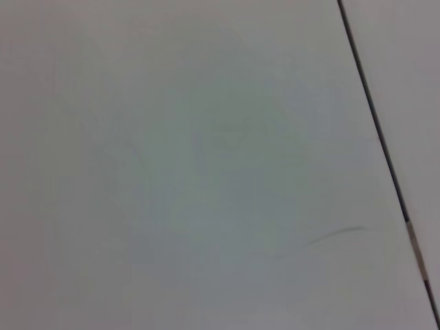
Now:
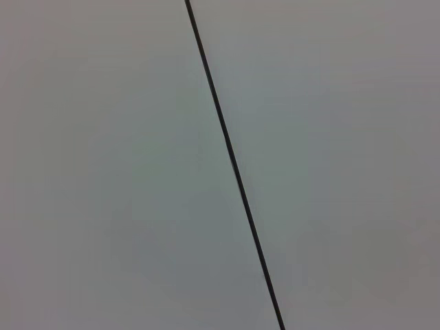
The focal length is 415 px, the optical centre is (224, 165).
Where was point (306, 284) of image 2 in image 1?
[418, 147]
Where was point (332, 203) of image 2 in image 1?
out of view
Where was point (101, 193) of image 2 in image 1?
[225, 73]
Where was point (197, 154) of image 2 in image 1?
[313, 32]
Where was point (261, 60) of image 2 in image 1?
out of view
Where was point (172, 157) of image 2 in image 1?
[289, 36]
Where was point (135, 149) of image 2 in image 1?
[255, 31]
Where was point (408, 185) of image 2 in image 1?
out of view
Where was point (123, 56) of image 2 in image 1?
out of view
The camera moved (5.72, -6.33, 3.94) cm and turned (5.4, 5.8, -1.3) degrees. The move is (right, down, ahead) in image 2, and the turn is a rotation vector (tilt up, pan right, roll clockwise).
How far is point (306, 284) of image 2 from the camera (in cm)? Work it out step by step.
In image 1: (418, 147)
Lens distortion: small
Corrected for the turn = (418, 147) rotated by (-5.4, -5.8, 1.3) degrees = (369, 190)
Parallax in y = 190 − 284 = -94 px
Pixels from centre = 190 − 165 = 25 px
Depth = (focal length × move down − pixels from centre × move ahead) / parallax = (415 × (-6.33) − 25 × 3.94) / (-94) = (-2626.95 − 98.5) / (-94) = -2725.45 / (-94) = 29.0 cm
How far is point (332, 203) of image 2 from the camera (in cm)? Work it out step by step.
In image 1: out of view, so can't triangulate
Depth by eye ≈ 29.6 cm
